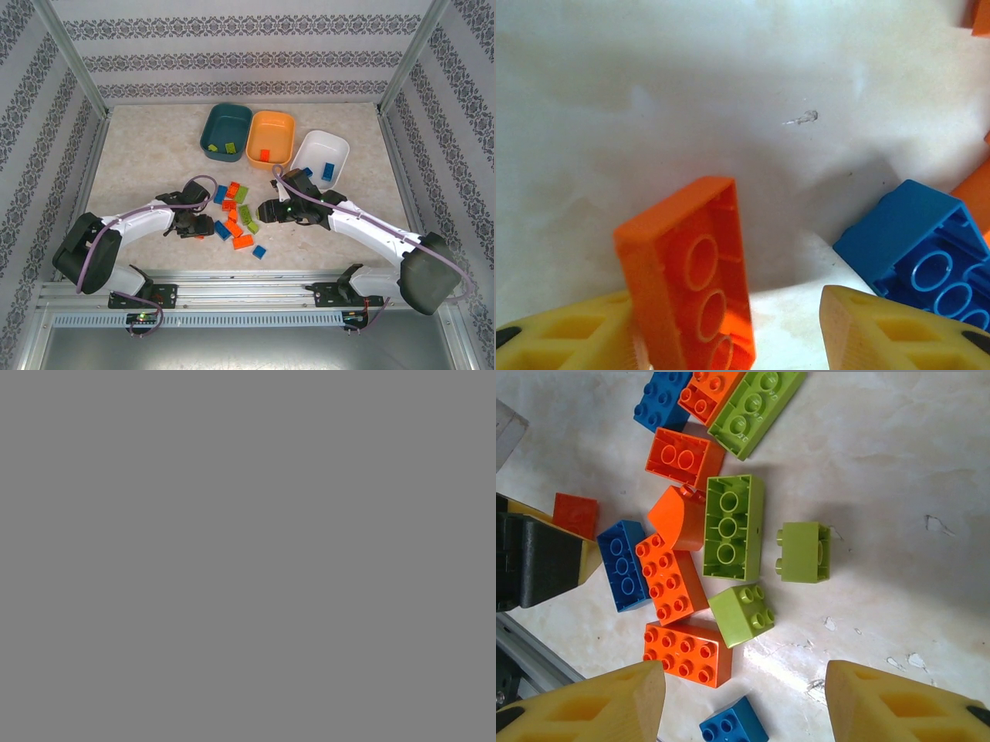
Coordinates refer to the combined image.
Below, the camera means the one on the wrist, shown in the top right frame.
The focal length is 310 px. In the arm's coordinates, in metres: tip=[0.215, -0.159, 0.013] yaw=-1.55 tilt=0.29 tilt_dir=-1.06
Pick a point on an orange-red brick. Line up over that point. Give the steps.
Orange-red brick: pixel (689, 270)
Where the gripper would land: (740, 297)
Error right in the image ~ -0.016 m
Error up in the image ~ 0.026 m
Image right, in the arm's axes = (cos(yaw), sin(yaw)) = (cos(-1.55), sin(-1.55)) = (0.021, -1.000)
Image up, in the arm's axes = (-sin(yaw), cos(yaw)) = (1.000, 0.021)
Move = error right * image right + error up * image up = -0.016 * (0.021, -1.000) + 0.026 * (1.000, 0.021) = (0.026, 0.017) m
Target = tip + move = (0.215, -0.159) + (0.026, 0.017) = (0.241, -0.142) m
Length of the move = sqrt(0.026**2 + 0.017**2) = 0.031 m
Lined up before moving (within 0.02 m)? 0.031 >= 0.02, so no
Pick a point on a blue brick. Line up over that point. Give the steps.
Blue brick: pixel (920, 255)
Where the gripper would land: (740, 297)
Error right in the image ~ 0.045 m
Error up in the image ~ 0.019 m
Image right, in the arm's axes = (cos(yaw), sin(yaw)) = (cos(-1.55), sin(-1.55)) = (0.021, -1.000)
Image up, in the arm's axes = (-sin(yaw), cos(yaw)) = (1.000, 0.021)
Move = error right * image right + error up * image up = 0.045 * (0.021, -1.000) + 0.019 * (1.000, 0.021) = (0.020, -0.045) m
Target = tip + move = (0.215, -0.159) + (0.020, -0.045) = (0.235, -0.204) m
Length of the move = sqrt(0.020**2 + (-0.045)**2) = 0.049 m
Lined up before moving (within 0.02 m)? 0.049 >= 0.02, so no
